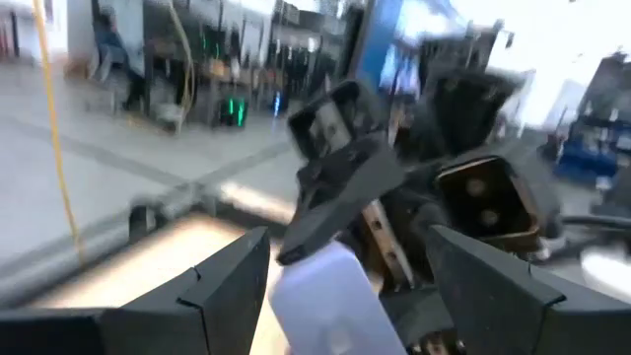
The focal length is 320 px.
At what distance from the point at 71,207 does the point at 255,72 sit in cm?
366.3

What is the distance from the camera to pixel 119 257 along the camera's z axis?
1.519ft

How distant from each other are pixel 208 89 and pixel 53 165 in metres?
2.556

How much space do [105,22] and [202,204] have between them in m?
4.937

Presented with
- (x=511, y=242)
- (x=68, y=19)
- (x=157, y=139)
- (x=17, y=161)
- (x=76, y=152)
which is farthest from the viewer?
(x=68, y=19)

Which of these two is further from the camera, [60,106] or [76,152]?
[60,106]

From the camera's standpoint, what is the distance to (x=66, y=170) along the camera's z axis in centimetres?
254.6

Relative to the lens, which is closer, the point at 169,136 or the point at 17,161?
the point at 17,161

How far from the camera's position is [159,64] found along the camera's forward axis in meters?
4.302

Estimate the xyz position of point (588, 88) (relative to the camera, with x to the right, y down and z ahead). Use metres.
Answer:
(3.221, -1.107, 3.769)

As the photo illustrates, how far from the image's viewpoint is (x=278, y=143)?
4.906 m

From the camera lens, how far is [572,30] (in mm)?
3550

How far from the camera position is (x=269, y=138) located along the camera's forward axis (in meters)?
5.056

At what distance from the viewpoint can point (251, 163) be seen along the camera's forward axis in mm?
3824

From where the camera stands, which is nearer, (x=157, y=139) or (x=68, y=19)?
(x=157, y=139)

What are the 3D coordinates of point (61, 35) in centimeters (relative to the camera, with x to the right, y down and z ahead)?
(-404.1, -230.1, 497.8)

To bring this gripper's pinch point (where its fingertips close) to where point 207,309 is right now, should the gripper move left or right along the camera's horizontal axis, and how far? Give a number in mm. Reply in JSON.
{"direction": "left", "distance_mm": 31}

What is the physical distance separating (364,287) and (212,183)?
306.7 cm

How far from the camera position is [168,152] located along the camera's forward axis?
3.486 metres

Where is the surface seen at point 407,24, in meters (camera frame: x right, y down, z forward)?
(0.288, -0.506, 1.023)

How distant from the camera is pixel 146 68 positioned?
4.201 metres

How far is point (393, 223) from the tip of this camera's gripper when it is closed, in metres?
0.081

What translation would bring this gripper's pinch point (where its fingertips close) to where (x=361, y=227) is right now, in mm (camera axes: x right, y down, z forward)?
(16, 9, 85)

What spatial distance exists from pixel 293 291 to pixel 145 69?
4.938 meters

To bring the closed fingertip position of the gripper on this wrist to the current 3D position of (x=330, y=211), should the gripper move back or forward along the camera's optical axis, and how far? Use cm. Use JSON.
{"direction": "forward", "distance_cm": 2.4}

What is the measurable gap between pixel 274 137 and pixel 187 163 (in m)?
2.003

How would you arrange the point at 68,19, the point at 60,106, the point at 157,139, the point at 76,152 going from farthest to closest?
the point at 68,19 → the point at 60,106 → the point at 157,139 → the point at 76,152
